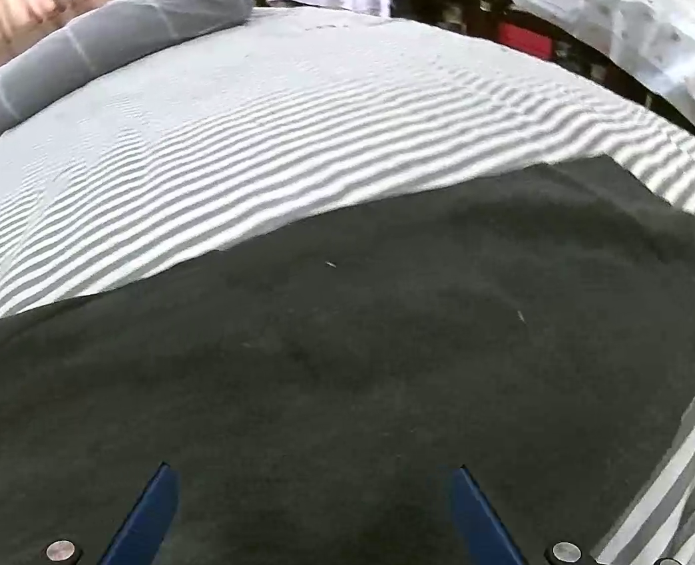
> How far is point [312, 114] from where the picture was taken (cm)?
Approx. 33.1 cm.
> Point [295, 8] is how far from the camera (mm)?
Approx. 914 mm.
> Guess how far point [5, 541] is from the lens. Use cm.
Approx. 10.1 cm.
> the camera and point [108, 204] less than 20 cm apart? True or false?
False.
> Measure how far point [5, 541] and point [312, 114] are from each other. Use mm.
Approx. 359 mm.
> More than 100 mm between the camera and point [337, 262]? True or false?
True.
